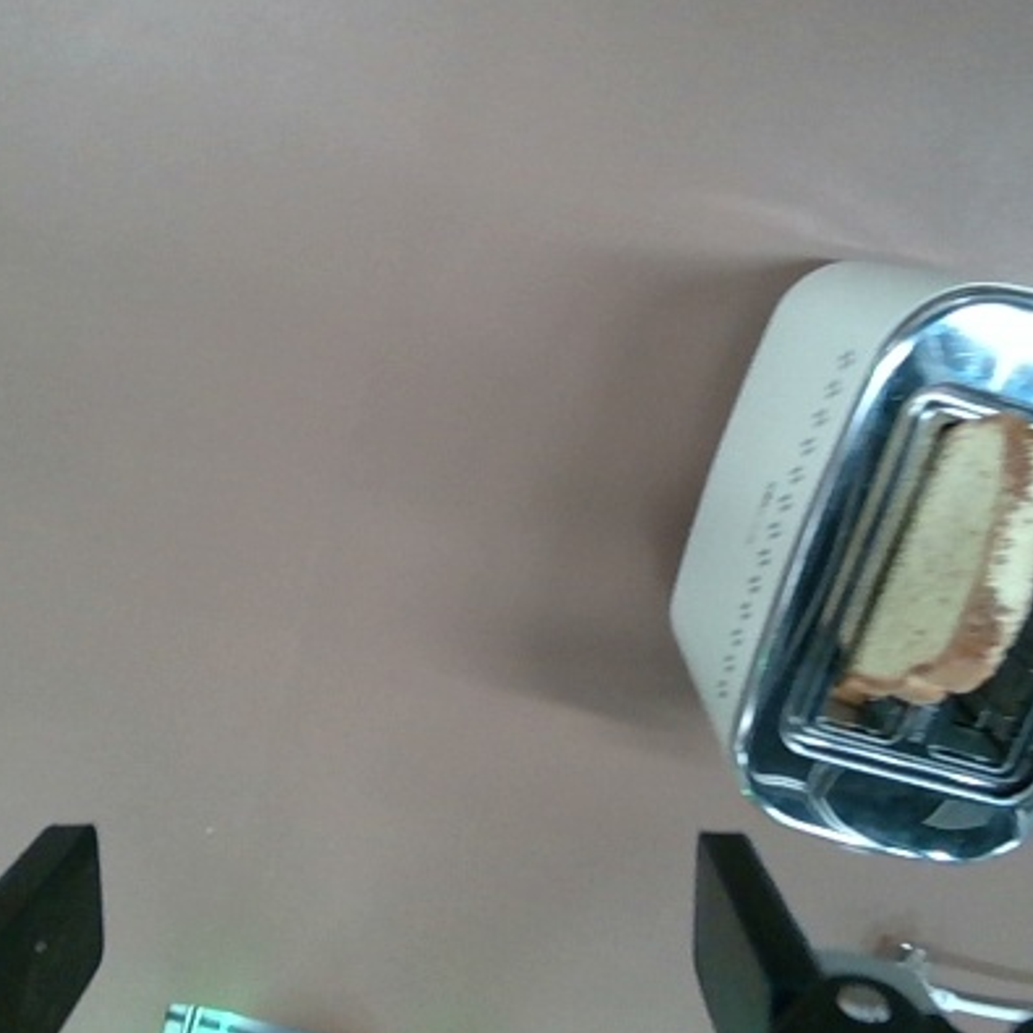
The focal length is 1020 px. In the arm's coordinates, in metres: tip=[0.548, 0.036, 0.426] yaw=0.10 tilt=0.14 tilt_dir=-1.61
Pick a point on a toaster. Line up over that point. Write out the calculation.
Toaster: pixel (783, 511)
Where the gripper would land: (462, 403)
Offset right in the image: about 0.142 m
Offset up in the image: about -0.023 m
Image right, in the arm's axes = (cos(yaw), sin(yaw)) = (cos(0.10), sin(0.10)) = (0.995, 0.100)
Image up, in the arm's axes = (-sin(yaw), cos(yaw)) = (-0.100, 0.995)
Move = offset right * image right + offset up * image up = 0.142 * (0.995, 0.100) + (-0.023) * (-0.100, 0.995) = (0.144, -0.009) m
Target = tip + move = (0.548, 0.036) + (0.144, -0.009) = (0.692, 0.027) m
Distance to move = sqrt(0.144^2 + (-0.009)^2) = 0.144 m
Lined up already (within 0.02 m)? 0.144 >= 0.02, so no
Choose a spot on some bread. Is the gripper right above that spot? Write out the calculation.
Bread: pixel (953, 553)
Where the gripper would land: (462, 403)
Offset right in the image: about 0.181 m
Offset up in the image: about -0.017 m
Image right, in the arm's axes = (cos(yaw), sin(yaw)) = (cos(0.10), sin(0.10)) = (0.995, 0.100)
Image up, in the arm's axes = (-sin(yaw), cos(yaw)) = (-0.100, 0.995)
Move = offset right * image right + offset up * image up = 0.181 * (0.995, 0.100) + (-0.017) * (-0.100, 0.995) = (0.182, 0.001) m
Target = tip + move = (0.548, 0.036) + (0.182, 0.001) = (0.730, 0.037) m
Distance to move = sqrt(0.182^2 + 0.001^2) = 0.182 m
Lined up (within 0.02 m)? 0.182 >= 0.02, so no
